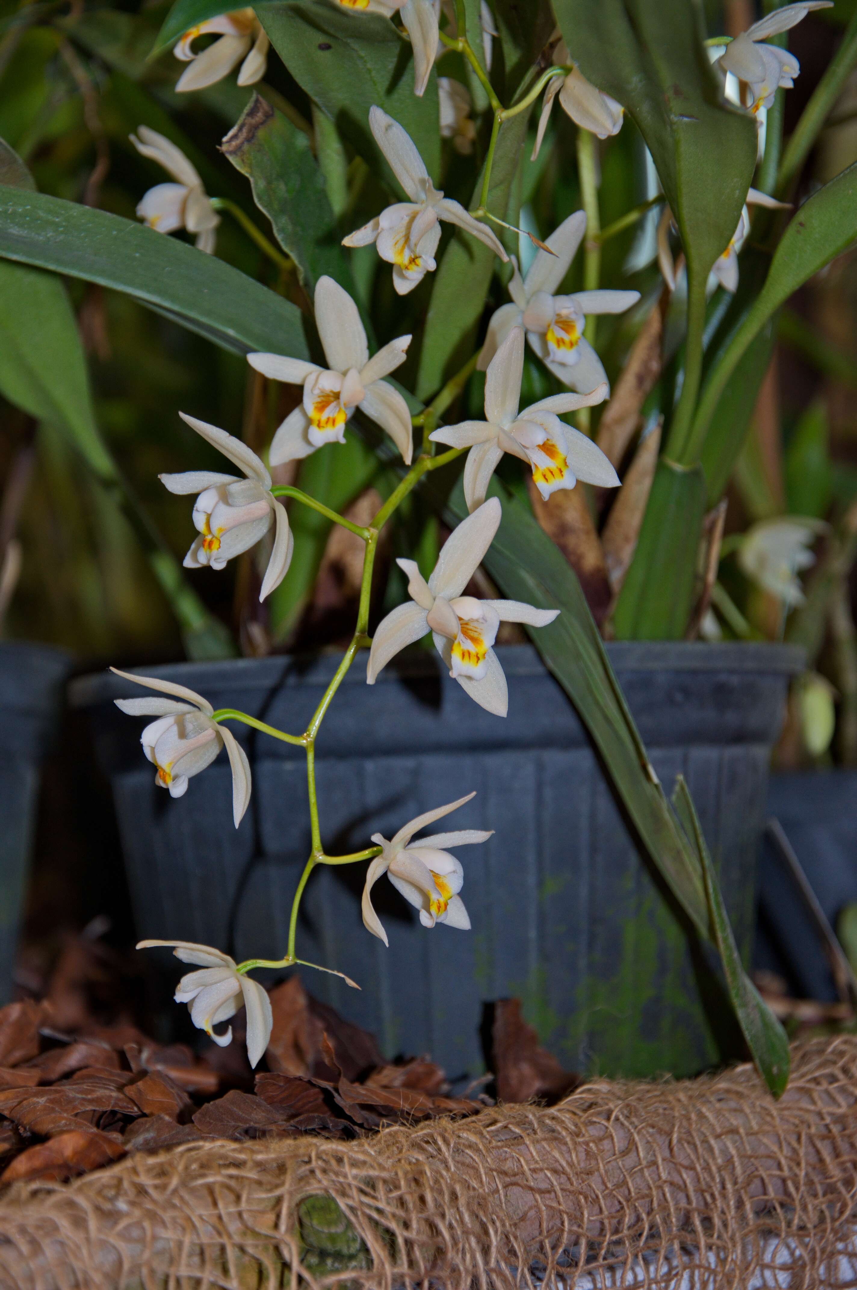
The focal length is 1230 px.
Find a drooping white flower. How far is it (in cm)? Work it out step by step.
Position in the image: (457, 615)
Opposite edges: (452, 675), (485, 502)
Size in pixels = √((485 - 452)² + (675 - 502)²) = 176 px
Real size ≈ 4.4 cm
Distance from the camera = focal length · real size / size in pixels = 1230 · 4.4 / 176 = 30.8 cm
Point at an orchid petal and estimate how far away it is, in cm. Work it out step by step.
Position in the image: (465, 550)
Opposite edges: (436, 595), (497, 499)
Size in pixels = √((497 - 436)² + (595 - 499)²) = 114 px
Real size ≈ 2.8 cm
Distance from the camera = focal length · real size / size in pixels = 1230 · 2.8 / 114 = 30.2 cm
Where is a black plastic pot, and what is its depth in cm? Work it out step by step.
Position in the image: (516, 881)
Opposite edges: (119, 825), (754, 861)
Size in pixels = √((754 - 119)² + (861 - 825)²) = 636 px
Real size ≈ 19.8 cm
Distance from the camera = focal length · real size / size in pixels = 1230 · 19.8 / 636 = 38.3 cm
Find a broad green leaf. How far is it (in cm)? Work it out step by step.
Position in the image: (613, 739)
Opposite edges: (494, 492), (784, 1080)
Size in pixels = √((784 - 494)² + (1080 - 492)²) = 656 px
Real size ≈ 18.7 cm
Distance from the camera = focal length · real size / size in pixels = 1230 · 18.7 / 656 = 35.1 cm
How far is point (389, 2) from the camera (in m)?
0.319
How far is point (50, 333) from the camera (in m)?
0.395
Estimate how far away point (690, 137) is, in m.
0.310
